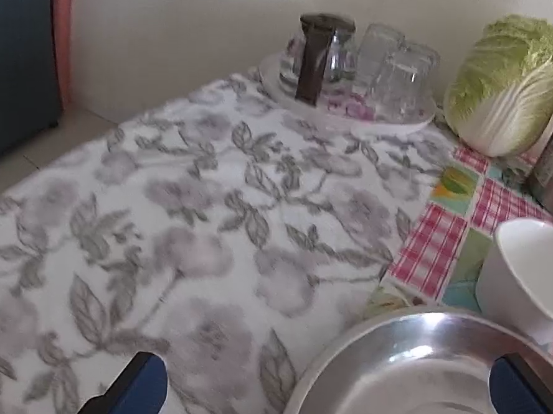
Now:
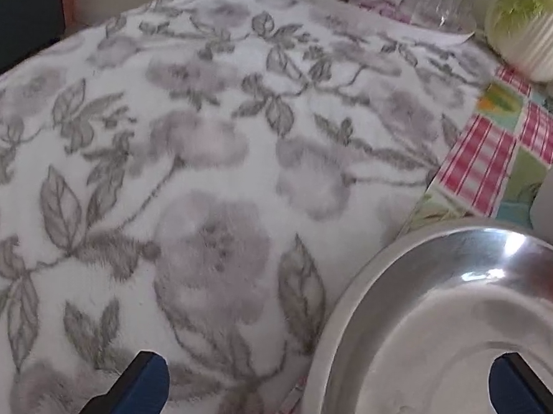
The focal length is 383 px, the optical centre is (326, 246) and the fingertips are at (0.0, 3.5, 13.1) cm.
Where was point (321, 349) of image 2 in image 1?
out of view
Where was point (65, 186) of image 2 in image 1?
[89, 293]
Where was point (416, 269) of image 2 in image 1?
[363, 352]
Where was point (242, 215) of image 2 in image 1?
[230, 316]
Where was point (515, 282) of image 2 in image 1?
[454, 354]
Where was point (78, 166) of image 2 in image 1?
[99, 275]
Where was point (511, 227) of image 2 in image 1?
[450, 309]
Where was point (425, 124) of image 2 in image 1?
[381, 222]
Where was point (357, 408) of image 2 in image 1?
out of view
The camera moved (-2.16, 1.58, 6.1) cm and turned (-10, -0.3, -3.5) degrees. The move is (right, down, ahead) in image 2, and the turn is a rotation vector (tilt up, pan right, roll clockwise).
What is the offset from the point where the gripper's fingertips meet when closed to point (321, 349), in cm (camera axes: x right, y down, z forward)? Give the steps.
Match in image 1: out of view, so can't triangulate
Depth ≈ 13.5 cm
Right of the camera = (x - centre x) * depth / focal length = (321 - 326) * 13.5 / 383 = -0.2 cm
Down from the camera = (y - centre y) * depth / focal length = (349 - 246) * 13.5 / 383 = 3.6 cm
From the fingertips = (right, down, depth) - fingertips = (-0.2, 3.6, 13.5) - (0.0, 3.5, 13.1) = (-0.2, 0.1, 0.4) cm
Between the fingers? yes
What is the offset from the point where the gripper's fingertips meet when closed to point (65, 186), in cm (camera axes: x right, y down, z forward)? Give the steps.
Match in image 1: (89, 293)
Lens distortion: too large to triangulate
Depth ≈ 18.0 cm
Right of the camera ≈ -14.9 cm
Down from the camera ≈ -3.4 cm
From the fingertips = (right, down, depth) - fingertips = (-14.9, -3.4, 18.0) - (0.0, 3.5, 13.1) = (-14.9, -6.9, 4.9) cm
Between the fingers? no
